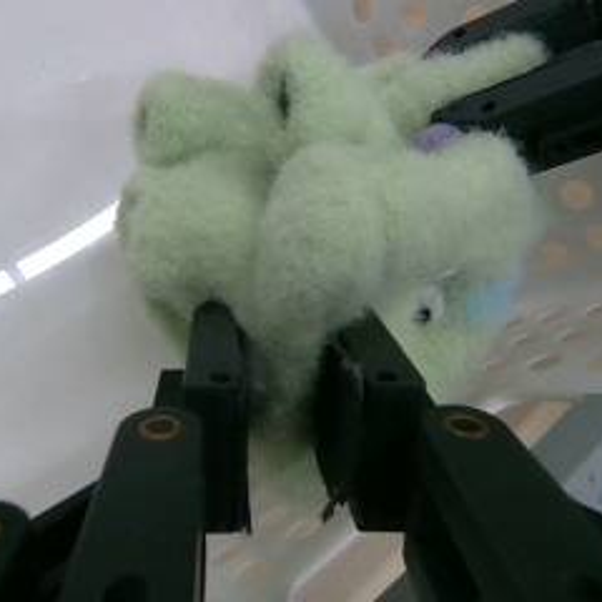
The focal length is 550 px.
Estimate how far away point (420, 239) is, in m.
0.089
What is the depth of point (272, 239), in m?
0.086
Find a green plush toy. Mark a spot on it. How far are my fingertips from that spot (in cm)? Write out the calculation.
Where the fingertips would meet: pixel (282, 337), depth: about 11.4 cm
Green plush toy: pixel (314, 209), depth: about 8.2 cm
Forward = object depth - fingertip depth = 8.2 - 11.4 = -3.2 cm
Right of the fingertips: about 0.2 cm
Down from the fingertips: about -2.1 cm
Straight-line distance = sqrt(forward^2 + right^2 + down^2) = sqrt((-3.2)^2 + 0.2^2 + (-2.1)^2) = 3.8 cm
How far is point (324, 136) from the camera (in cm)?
9.7
